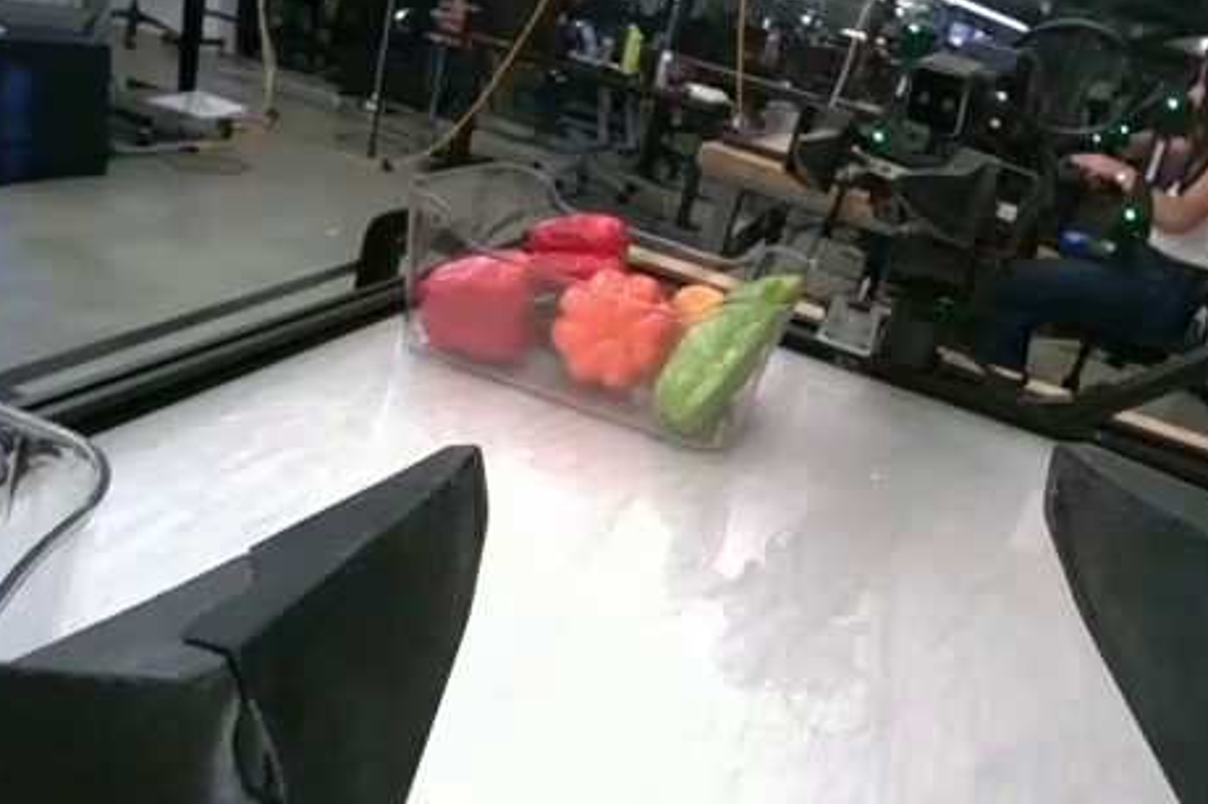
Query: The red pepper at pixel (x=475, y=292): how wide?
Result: About 74 mm, judging by the image.
